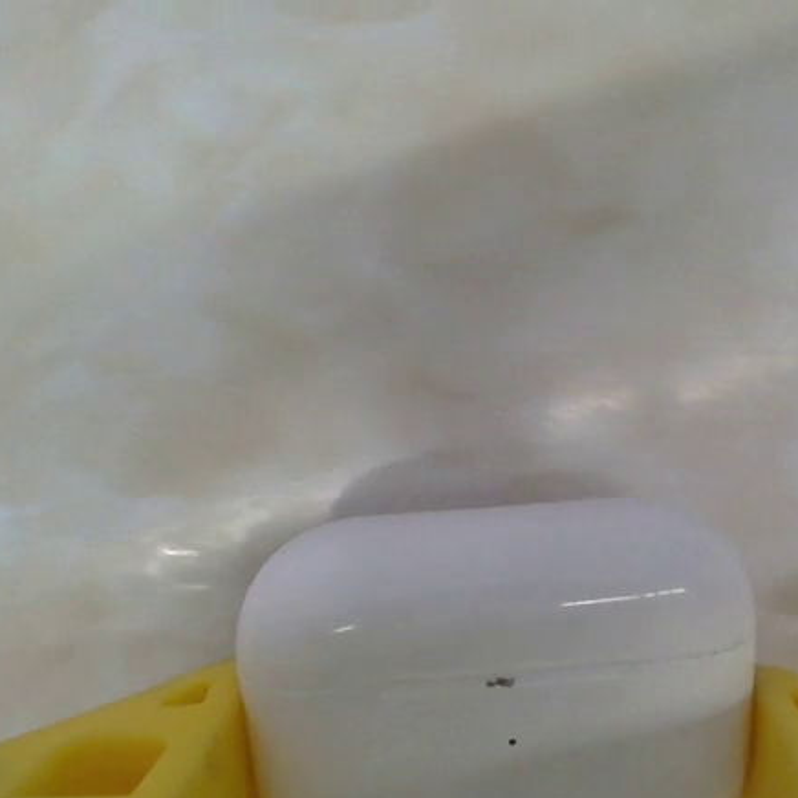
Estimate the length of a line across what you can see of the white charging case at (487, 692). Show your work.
Actual size ≈ 5.5 cm
Endpoints: (247, 710), (753, 673)
Apparent size = √((753 - 247)² + (710 - 673)²) = 507 px
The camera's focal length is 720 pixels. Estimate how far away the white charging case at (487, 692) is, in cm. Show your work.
Depth = focal length × actual size / apparent size = 720 × 5.5 / 507 = 7.8 cm
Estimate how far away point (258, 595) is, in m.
0.077
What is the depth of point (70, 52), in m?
0.104
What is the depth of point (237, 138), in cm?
10.6
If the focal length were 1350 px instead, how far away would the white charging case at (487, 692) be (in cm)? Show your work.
Depth = focal length × actual size / apparent size = 1350 × 5.5 / 507 = 14.6 cm
